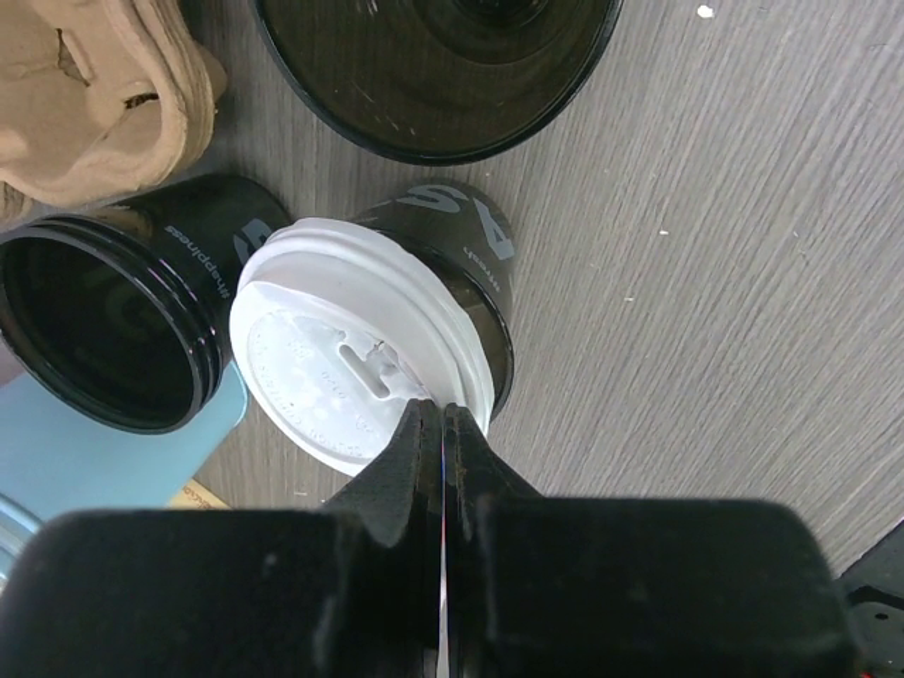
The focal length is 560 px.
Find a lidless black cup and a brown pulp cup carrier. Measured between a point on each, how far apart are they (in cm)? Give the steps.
Lidless black cup: pixel (117, 293), depth ≈ 25.1 cm
Brown pulp cup carrier: pixel (110, 91), depth ≈ 23.5 cm
Offset in the image plane ≈ 8.5 cm
Depth offset = 25.1 − 23.5 = 1.6 cm
Total distance = √(offset in the image plane² + depth offset²) = √(8.5² + 1.6²) = 8.6 cm
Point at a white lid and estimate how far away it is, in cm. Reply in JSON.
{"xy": [346, 331], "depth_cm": 14.8}
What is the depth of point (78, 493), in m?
0.25
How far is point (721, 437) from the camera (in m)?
0.28
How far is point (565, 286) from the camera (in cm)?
25.8
